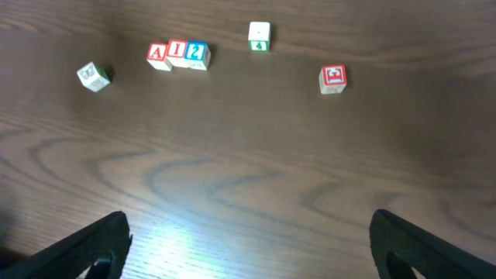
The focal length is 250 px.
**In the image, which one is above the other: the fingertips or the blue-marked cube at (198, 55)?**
The blue-marked cube at (198, 55)

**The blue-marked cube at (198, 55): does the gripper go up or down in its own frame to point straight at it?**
Up

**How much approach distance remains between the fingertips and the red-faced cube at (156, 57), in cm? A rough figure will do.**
33cm

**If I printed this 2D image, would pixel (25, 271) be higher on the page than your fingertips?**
No

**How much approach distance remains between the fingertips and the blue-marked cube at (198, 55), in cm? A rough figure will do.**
32cm

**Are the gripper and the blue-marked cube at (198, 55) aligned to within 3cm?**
No

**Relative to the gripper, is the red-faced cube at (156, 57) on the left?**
Yes

